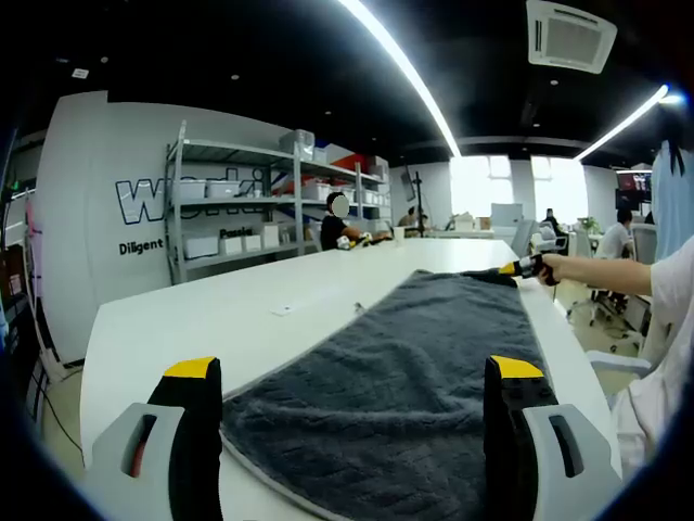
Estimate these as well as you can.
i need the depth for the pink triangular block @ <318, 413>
There isn't a pink triangular block in this view.

